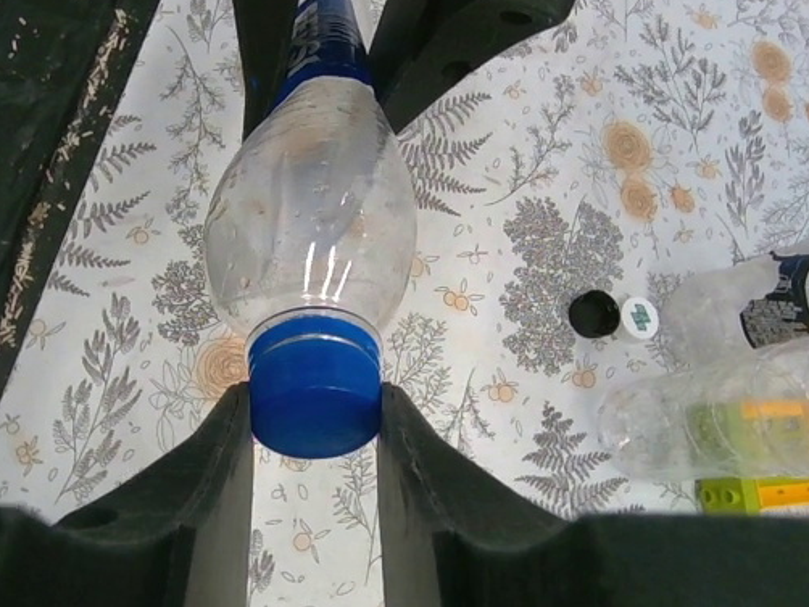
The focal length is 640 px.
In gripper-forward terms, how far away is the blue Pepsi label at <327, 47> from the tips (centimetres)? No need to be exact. 11
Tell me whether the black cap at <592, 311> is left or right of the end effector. right
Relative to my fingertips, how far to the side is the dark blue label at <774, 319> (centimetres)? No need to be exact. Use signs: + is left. -24
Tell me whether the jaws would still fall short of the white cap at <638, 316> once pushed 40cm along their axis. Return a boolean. False
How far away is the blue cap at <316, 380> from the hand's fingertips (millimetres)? 22
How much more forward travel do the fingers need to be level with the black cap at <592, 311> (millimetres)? 186
